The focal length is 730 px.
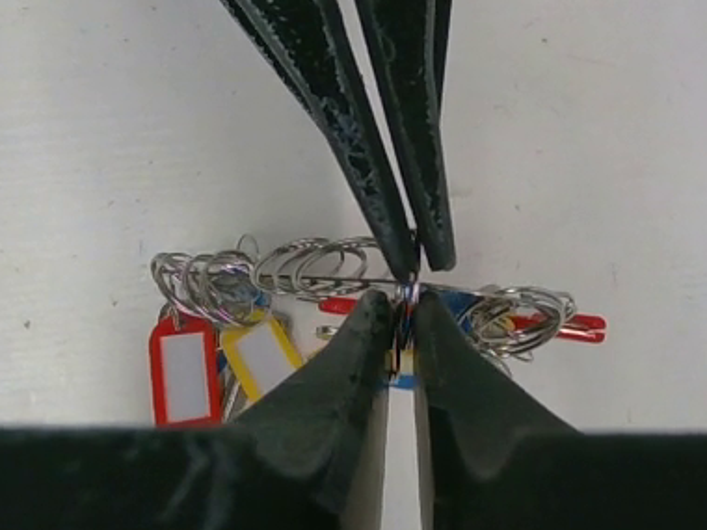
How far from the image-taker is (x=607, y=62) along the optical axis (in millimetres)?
314

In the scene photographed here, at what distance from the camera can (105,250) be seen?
0.268 metres

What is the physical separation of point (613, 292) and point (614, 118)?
0.078m

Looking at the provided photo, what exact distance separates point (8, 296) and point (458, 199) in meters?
0.170

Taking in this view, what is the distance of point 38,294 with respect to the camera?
263mm

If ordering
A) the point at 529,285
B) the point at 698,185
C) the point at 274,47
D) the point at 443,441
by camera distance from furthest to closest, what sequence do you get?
1. the point at 698,185
2. the point at 529,285
3. the point at 274,47
4. the point at 443,441

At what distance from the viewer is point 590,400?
0.293 m

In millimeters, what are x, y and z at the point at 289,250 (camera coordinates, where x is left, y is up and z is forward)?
(23, 6, 272)

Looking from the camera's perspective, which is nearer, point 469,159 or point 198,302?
point 198,302

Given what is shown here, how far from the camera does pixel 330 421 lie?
8.3 centimetres

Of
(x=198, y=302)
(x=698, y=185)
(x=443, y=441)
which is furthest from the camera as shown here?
(x=698, y=185)

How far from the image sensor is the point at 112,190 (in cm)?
27.1

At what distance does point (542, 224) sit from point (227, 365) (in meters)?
0.139

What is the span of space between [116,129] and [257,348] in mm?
97

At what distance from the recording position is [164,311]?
10.52 inches

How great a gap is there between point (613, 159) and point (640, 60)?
0.051 metres

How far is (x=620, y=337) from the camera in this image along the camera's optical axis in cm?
29.9

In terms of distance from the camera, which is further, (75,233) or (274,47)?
(75,233)

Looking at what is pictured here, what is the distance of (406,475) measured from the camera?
27.7 centimetres

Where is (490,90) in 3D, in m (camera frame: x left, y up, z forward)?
(-0.058, 0.075, 0.302)

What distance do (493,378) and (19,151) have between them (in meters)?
0.227

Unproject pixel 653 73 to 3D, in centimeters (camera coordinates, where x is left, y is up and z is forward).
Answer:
(-13.8, 8.8, 31.8)

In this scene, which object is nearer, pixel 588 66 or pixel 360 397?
pixel 360 397
